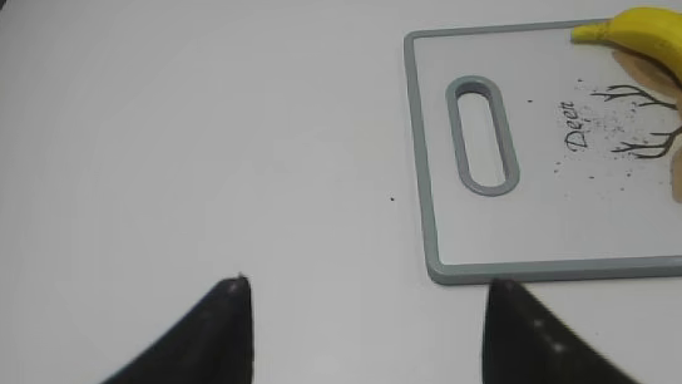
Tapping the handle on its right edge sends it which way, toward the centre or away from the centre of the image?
toward the centre

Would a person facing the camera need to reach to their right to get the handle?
no

